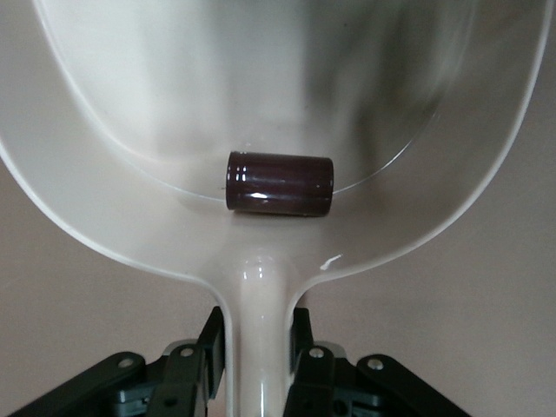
closer to viewer the dark maroon cylinder at <281, 184> vs point <347, 293>	the dark maroon cylinder at <281, 184>
point <339, 216> camera distance	17.2 cm
point <234, 332> distance from viewpoint	14.3 cm
nearer the camera, point <414, 347> or the dustpan at <130, 130>	the dustpan at <130, 130>
extra depth of point <359, 252> over point <374, 374>	4.6 cm
point <38, 127> depth	14.5 cm
point-to-point distance the dark maroon cylinder at <281, 184>–the dustpan at <130, 130>	8.4 cm
